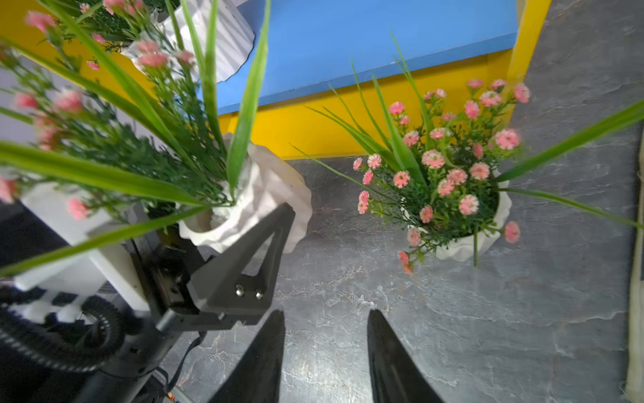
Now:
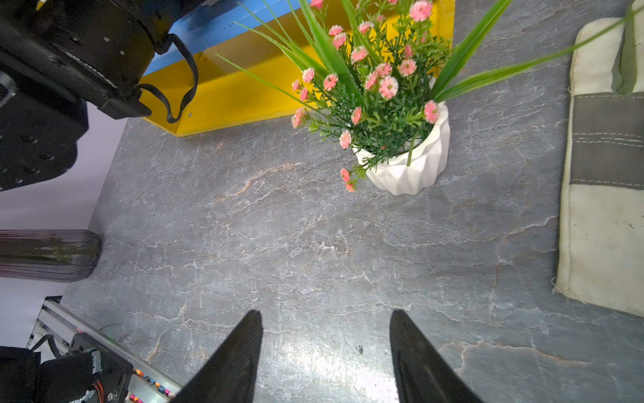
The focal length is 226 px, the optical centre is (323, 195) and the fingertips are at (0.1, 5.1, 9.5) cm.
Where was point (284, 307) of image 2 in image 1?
[320, 357]
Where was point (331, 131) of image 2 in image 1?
[393, 215]
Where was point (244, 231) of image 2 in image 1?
[281, 270]
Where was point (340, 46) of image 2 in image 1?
[412, 145]
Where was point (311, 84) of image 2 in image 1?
[377, 172]
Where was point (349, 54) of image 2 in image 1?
[420, 154]
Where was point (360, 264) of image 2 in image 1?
[401, 327]
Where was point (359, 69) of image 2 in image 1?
[430, 170]
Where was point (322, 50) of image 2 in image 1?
[396, 149]
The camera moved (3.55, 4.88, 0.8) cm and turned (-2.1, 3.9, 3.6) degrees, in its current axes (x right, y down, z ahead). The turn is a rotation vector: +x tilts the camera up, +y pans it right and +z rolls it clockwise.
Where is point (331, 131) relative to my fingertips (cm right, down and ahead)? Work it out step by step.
Match in image 1: (393, 215)
Lens distortion: small
Without the rotation = (393, 215) rotated by (2.1, -3.9, -3.6) degrees = (377, 203)
Disparity in y = 203 − 131 = 72 px
Pixels from centre = 203 − 195 = 8 px
Depth = (focal length × move down − pixels from centre × move ahead) ÷ disparity = (226 × 4.88 − 8 × 0.8) ÷ 72 = (1102.88 − 6.4) ÷ 72 = 1096.48 ÷ 72 = 15.2 cm
Right of the camera ≈ 0.5 cm
Down from the camera ≈ -4.0 cm
Offset = (right, down, depth) − fingertips = (0.5, -4.0, 15.2) − (0.1, 5.1, 9.5) = (0.4, -9.1, 5.7) cm
Between the fingers? no
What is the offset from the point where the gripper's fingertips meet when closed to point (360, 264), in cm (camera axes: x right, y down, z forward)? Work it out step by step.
Match in image 1: (401, 327)
Lens distortion: small, but non-square pixels can throw off triangulation
Depth by eye ≈ 24.9 cm
Right of the camera ≈ 4.1 cm
Down from the camera ≈ 7.1 cm
Offset = (right, down, depth) − fingertips = (4.1, 7.1, 24.9) − (0.1, 5.1, 9.5) = (4.0, 2.0, 15.4) cm
Between the fingers? no
